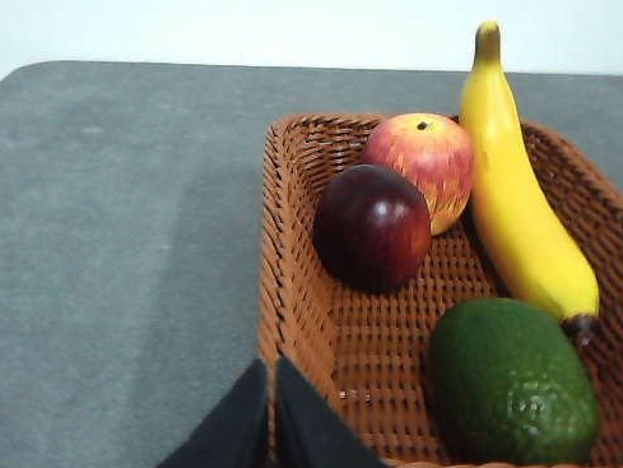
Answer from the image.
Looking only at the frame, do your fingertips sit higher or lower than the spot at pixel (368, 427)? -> higher
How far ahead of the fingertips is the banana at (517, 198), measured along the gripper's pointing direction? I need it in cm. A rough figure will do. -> around 21 cm
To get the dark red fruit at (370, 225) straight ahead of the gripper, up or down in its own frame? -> down
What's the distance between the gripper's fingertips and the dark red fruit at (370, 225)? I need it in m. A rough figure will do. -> around 0.18 m
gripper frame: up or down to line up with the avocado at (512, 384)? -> down
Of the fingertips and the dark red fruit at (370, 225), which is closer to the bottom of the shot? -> the fingertips
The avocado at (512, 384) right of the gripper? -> yes
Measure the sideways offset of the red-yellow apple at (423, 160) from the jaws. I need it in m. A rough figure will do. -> 0.09 m right
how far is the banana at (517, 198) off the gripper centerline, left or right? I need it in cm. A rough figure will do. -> 14 cm right
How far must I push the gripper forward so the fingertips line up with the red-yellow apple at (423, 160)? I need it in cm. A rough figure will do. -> around 22 cm
